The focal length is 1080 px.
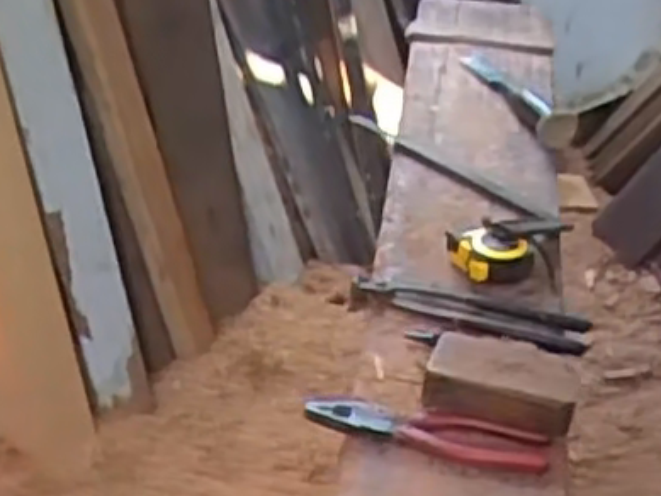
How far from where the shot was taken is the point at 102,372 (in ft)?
4.333

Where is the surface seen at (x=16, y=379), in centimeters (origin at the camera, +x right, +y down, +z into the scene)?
(-34.9, 14.7, 123.1)

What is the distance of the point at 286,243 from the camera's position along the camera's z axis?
166.2cm

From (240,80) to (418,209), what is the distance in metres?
0.512

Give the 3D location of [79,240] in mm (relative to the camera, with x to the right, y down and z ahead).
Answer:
(-286, -9, 1256)

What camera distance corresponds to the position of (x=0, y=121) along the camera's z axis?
113.2cm

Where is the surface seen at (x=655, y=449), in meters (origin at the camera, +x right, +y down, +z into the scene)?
(0.510, 0.317, 1.668)

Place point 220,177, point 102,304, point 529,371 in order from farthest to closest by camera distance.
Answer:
point 220,177 → point 102,304 → point 529,371

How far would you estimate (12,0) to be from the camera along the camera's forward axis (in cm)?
110.3

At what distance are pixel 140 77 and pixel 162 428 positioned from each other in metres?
0.441

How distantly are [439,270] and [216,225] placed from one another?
54.0cm

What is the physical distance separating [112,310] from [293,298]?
391 mm

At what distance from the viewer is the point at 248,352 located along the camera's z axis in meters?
1.545

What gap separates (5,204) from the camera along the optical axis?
1.179 metres

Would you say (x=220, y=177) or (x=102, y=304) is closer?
(x=102, y=304)

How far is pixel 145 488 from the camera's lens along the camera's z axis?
1.323m

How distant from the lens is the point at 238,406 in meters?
1.489

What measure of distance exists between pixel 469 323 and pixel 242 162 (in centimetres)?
67.2

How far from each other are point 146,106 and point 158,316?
0.276 meters

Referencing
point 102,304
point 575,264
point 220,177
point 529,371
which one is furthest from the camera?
point 575,264

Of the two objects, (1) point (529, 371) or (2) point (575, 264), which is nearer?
(1) point (529, 371)

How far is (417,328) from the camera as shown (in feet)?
3.139

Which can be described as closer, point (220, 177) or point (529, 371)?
point (529, 371)
